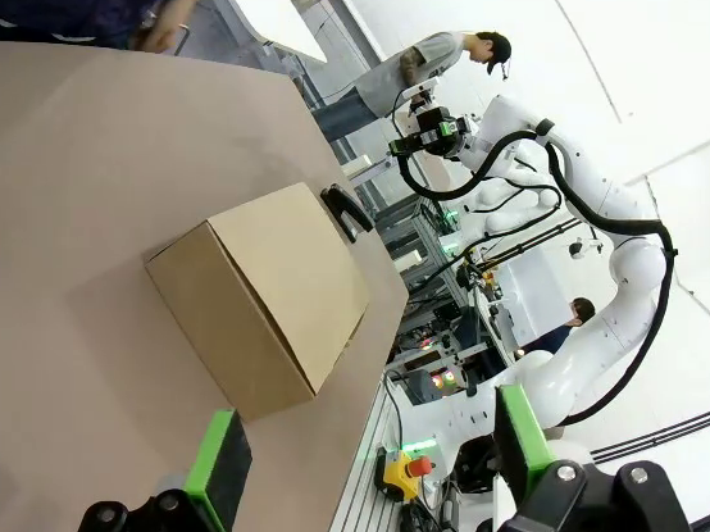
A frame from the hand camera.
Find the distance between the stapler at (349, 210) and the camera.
0.901 meters
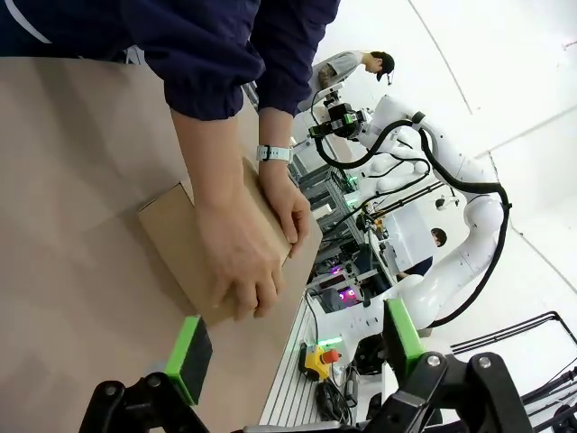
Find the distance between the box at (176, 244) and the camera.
0.395 meters
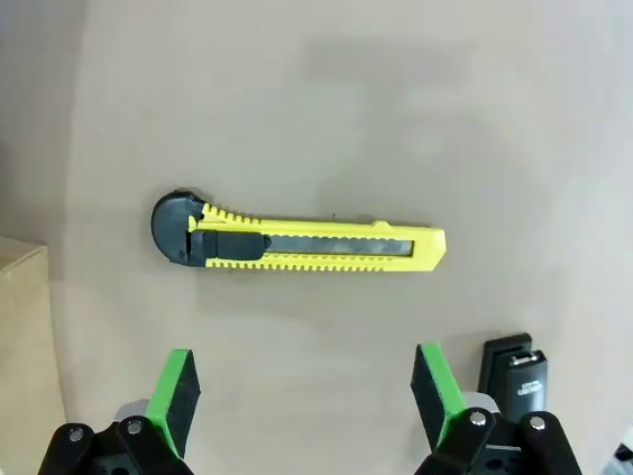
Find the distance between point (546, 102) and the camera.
0.189 meters
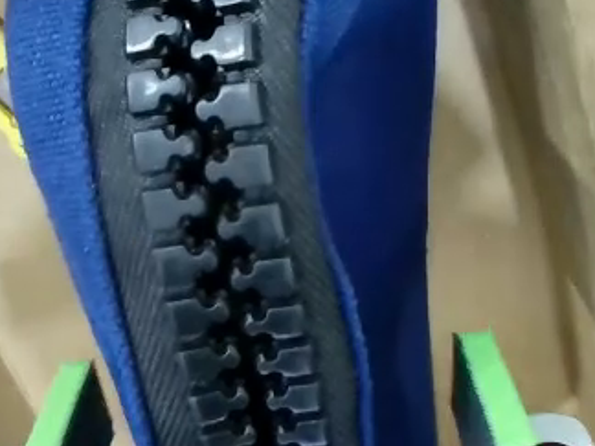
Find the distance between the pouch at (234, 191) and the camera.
0.089 meters
